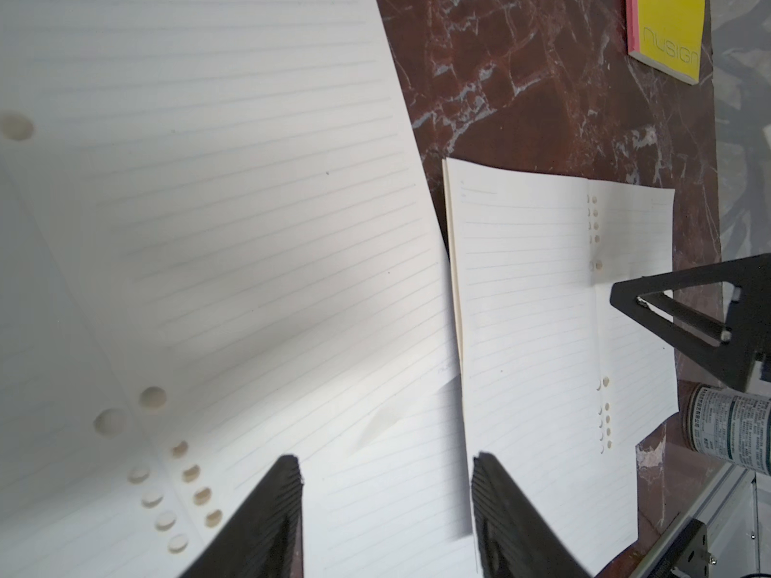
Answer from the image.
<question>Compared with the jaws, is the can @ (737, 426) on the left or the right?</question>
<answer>right</answer>
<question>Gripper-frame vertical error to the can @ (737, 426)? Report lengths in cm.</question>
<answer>down by 17.9 cm</answer>
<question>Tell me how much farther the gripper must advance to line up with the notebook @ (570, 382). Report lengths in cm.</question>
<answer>12.4 cm</answer>
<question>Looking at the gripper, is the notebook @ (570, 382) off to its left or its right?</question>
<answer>right</answer>
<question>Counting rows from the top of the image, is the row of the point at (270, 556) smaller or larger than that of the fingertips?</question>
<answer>larger</answer>
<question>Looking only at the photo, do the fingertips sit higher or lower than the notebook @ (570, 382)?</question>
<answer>lower</answer>
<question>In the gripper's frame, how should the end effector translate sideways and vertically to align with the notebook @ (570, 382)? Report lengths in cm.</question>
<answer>right by 13.7 cm, down by 8.0 cm</answer>
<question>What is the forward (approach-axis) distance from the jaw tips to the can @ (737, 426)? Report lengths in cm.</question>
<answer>17.1 cm</answer>
